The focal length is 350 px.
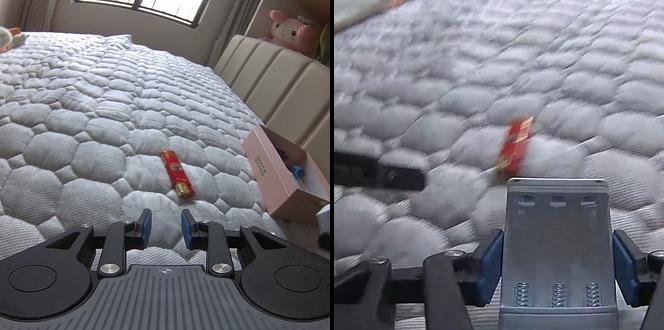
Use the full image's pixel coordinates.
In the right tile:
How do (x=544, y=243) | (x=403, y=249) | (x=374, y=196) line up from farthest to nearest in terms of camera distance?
(x=374, y=196)
(x=403, y=249)
(x=544, y=243)

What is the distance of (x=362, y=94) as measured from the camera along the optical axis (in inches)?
19.60

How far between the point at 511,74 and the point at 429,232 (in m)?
0.269

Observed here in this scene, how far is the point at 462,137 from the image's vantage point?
0.376 m

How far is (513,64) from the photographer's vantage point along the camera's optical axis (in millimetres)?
500

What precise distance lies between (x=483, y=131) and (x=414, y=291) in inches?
11.77

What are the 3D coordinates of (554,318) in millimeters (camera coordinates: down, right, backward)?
(46, 15, -97)

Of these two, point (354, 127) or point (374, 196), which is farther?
point (354, 127)

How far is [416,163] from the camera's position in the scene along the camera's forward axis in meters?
0.353

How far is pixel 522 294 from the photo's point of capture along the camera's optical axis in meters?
0.106

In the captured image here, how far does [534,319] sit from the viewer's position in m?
0.098

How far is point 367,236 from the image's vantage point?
287mm

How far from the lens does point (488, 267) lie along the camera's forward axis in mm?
105

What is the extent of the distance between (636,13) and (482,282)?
26.77 inches

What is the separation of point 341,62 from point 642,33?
574mm

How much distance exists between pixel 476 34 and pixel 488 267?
57.2 centimetres

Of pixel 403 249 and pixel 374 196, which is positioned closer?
pixel 403 249

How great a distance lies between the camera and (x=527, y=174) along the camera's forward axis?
1.034 feet

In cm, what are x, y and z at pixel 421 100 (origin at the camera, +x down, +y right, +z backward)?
(-8.3, -10.2, -44.9)

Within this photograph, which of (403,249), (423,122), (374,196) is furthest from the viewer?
(423,122)

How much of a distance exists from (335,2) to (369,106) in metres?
0.706

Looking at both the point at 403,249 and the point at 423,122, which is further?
the point at 423,122

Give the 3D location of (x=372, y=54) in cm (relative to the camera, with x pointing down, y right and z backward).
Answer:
(-21.0, -25.5, -64.1)
